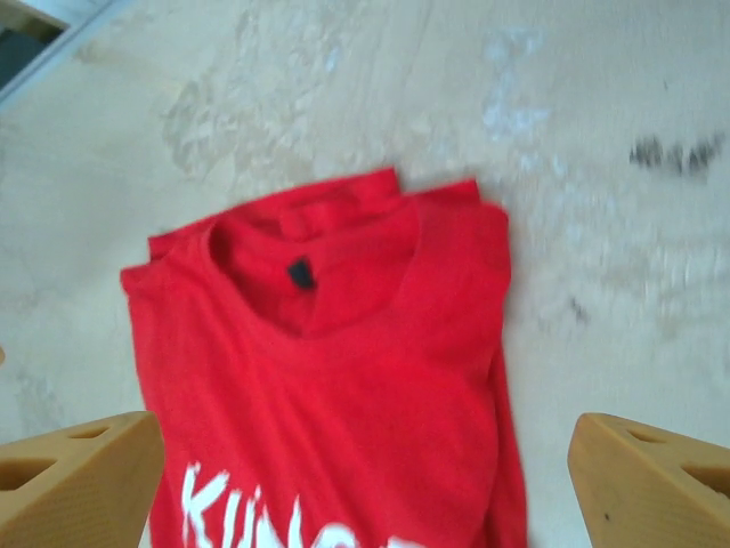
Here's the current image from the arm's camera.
What's the camera depth reading for pixel (x=651, y=216)? Tell me briefly. -> The depth is 185 mm.
Need to know the nearer one: pixel (x=61, y=392) or pixel (x=580, y=233). Tell me briefly. -> Pixel (x=580, y=233).
What is the depth value of pixel (x=460, y=144)? Tell me briefly. -> That's 233 mm.
Give the depth of pixel (x=610, y=247) relative to the camera. Tell me briefly. -> About 193 mm from the camera.
